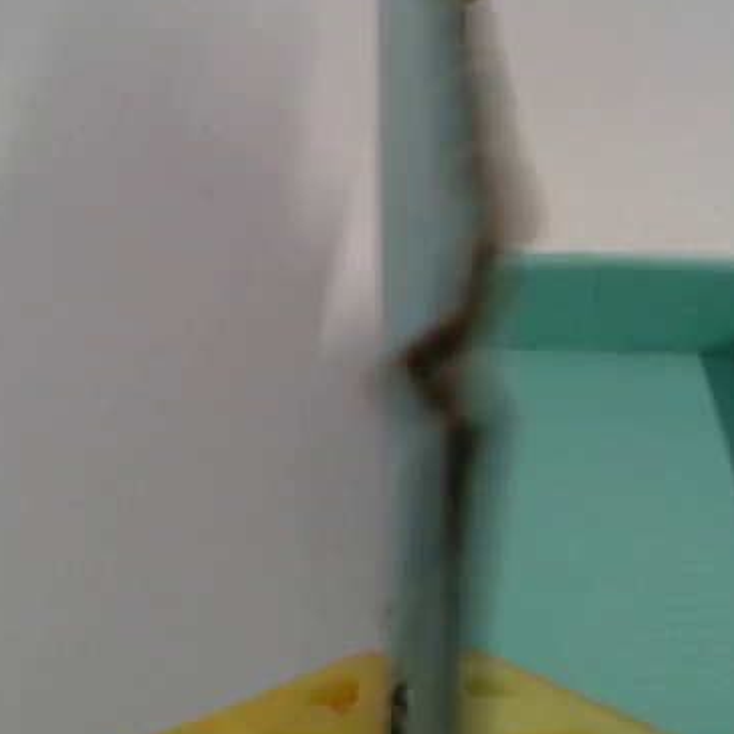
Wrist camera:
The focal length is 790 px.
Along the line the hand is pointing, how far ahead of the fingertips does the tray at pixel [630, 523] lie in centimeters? 12.2 cm more.
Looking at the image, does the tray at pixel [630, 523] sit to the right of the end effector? Yes.
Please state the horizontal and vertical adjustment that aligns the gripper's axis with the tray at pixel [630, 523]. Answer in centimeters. The gripper should go 6.2 cm to the right and 6.1 cm down.
